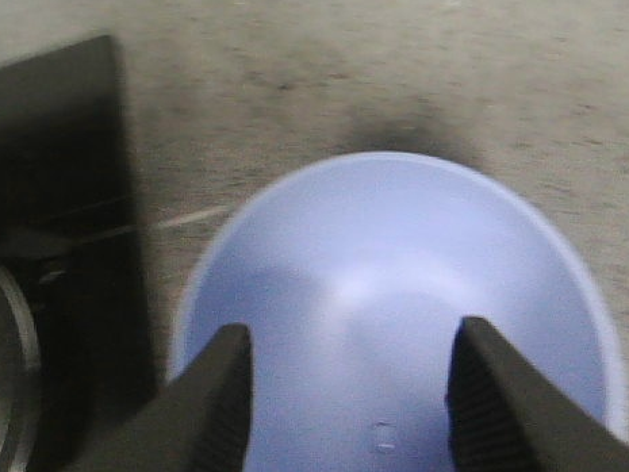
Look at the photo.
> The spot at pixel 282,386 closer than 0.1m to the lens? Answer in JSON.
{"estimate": false}
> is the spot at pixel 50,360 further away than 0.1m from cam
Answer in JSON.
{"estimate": true}
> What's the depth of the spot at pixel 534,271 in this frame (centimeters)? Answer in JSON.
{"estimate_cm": 25.0}
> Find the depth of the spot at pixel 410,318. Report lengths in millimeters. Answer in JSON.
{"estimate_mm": 289}
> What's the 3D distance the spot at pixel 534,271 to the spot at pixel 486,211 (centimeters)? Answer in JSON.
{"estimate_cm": 3.0}
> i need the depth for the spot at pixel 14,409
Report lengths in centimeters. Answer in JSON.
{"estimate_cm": 33.6}
